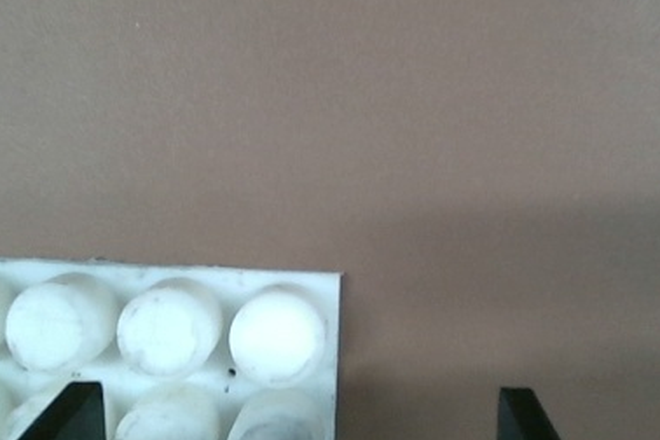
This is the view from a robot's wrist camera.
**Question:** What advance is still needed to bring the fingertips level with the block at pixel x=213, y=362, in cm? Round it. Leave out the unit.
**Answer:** 4

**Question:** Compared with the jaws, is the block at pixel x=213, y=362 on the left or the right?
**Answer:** left

